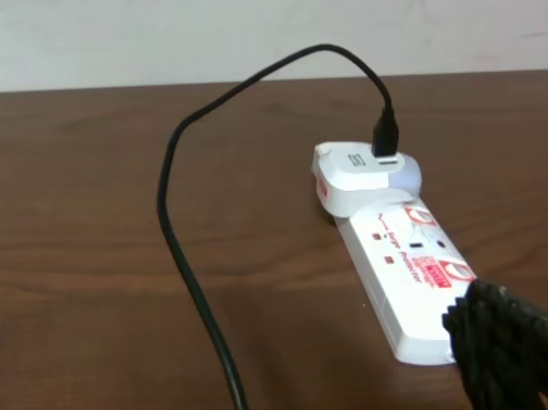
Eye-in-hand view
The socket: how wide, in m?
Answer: 0.064
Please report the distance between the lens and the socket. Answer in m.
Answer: 0.303
